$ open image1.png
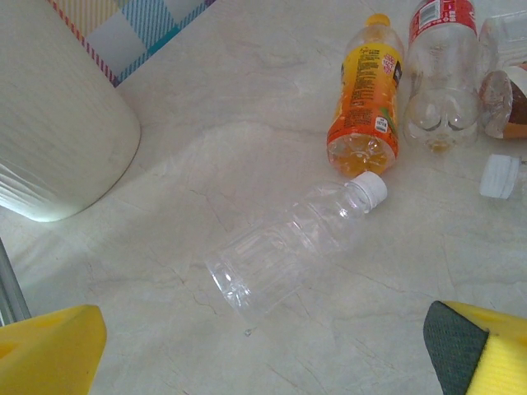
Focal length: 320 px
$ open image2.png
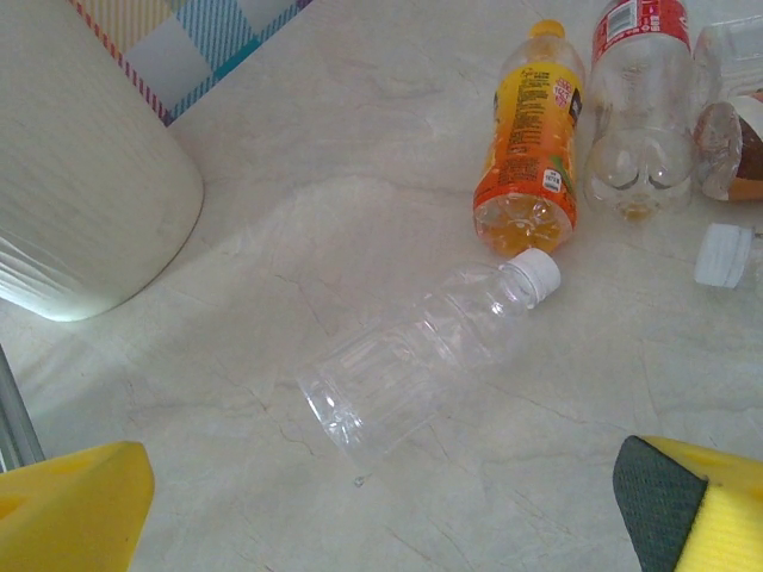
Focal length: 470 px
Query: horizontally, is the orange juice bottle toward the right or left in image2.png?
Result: Right.
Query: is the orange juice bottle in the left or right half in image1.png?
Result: Right.
